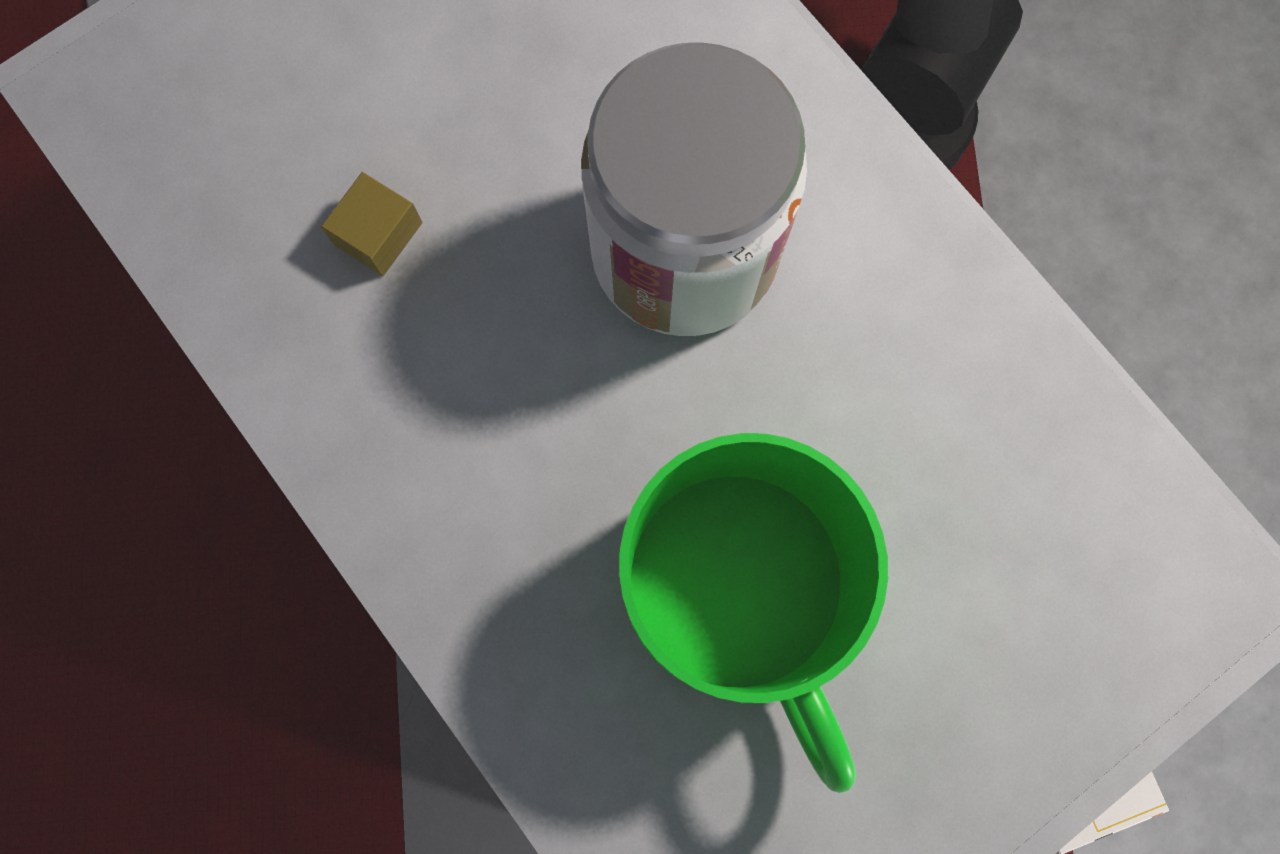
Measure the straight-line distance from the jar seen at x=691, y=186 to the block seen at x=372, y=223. The distance is about 14.6 cm.
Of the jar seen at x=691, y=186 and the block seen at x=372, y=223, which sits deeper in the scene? The block.
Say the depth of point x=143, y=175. About 46.7 cm.
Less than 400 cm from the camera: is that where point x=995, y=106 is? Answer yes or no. yes
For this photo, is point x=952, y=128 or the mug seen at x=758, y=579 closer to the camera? The mug seen at x=758, y=579 is nearer.
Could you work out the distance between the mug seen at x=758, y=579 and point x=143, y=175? Somewhere around 30.2 cm.
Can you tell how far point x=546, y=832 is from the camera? The depth is 41.4 cm.
